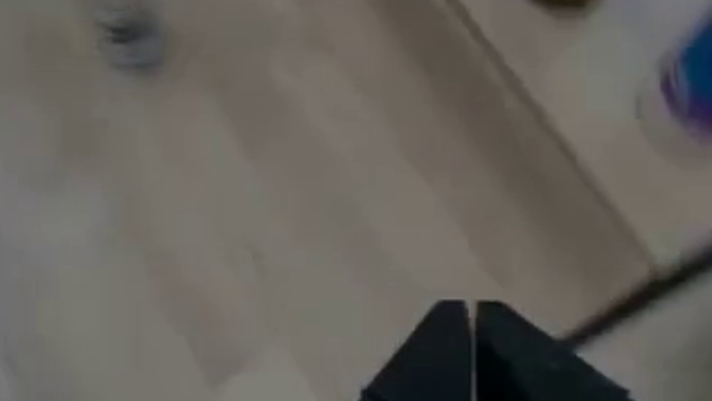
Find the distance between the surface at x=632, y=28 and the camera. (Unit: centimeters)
Depth: 35.3 cm.
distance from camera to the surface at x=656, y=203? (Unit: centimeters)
31.6 cm from the camera.
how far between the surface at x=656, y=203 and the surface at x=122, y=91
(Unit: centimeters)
Around 32.8 cm, point to point.
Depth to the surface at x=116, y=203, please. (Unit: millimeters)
That's 442 mm.
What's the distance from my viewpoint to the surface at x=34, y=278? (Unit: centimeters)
It's roughly 42.1 cm from the lens.
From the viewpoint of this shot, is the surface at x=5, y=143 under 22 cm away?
no
